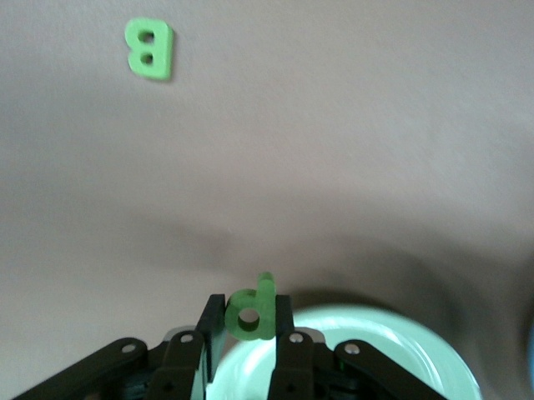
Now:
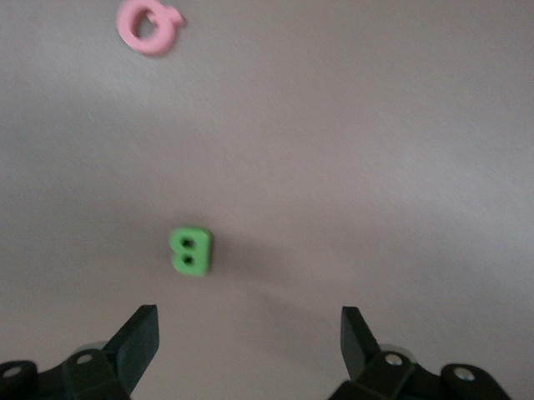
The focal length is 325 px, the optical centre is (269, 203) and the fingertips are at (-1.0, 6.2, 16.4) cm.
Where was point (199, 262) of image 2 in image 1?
[159, 62]
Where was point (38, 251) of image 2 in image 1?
out of view
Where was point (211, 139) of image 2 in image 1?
out of view
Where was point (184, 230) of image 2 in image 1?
[143, 20]
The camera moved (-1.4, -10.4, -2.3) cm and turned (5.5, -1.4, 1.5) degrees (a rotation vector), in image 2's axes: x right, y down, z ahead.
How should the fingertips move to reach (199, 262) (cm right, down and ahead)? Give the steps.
In image 1: (159, 62)
Lens distortion: small
Corrected for the turn = (159, 62) rotated by (-5.5, 1.4, -1.5) degrees = (168, 101)
Disparity in y = 101 − 262 = -161 px
Pixels from centre = 101 − 203 = -102 px
Depth = (focal length × move down − pixels from centre × move ahead) / disparity = (325 × (-10.4) − (-102) × (-2.3)) / (-161) = (-3380 − 234.6) / (-161) = -3614.6 / (-161) = 22.5 cm
Right of the camera = (x − centre x) × depth / focal length = (199 − 269) × 22.5 / 325 = -4.8 cm
Down from the camera = (y − centre y) × depth / focal length = (262 − 203) × 22.5 / 325 = 4.1 cm
From the fingertips = (right, down, depth) − fingertips = (-4.8, 4.1, 22.5) − (-1.0, 6.2, 16.4) = (-3.8, -2.1, 6.1) cm
Is that point where the fingertips would close? no
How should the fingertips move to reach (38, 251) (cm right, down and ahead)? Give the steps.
In image 1: out of view, so can't triangulate
Depth by eye ≈ 23.0 cm
Right of the camera ≈ -16.6 cm
Down from the camera ≈ 3.4 cm
From the fingertips = (right, down, depth) − fingertips = (-16.6, 3.4, 23.0) − (-1.0, 6.2, 16.4) = (-15.6, -2.8, 6.6) cm
Is that point where the fingertips would close? no
